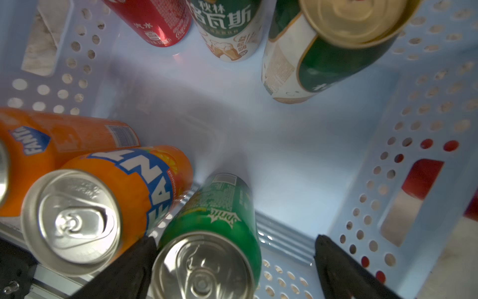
* **fingertip-to-orange can at [116, 186] lateral offset:** Left: 6 cm
* **the bright green can at [209, 220] side relative to gripper (left/right):** Left
* **the bright green can at [209, 220] vertical offset from gripper line, tool frame:** Up: 2 cm
* **Image vertical correction to aim the fingers at the orange can at [116, 186]:** Up
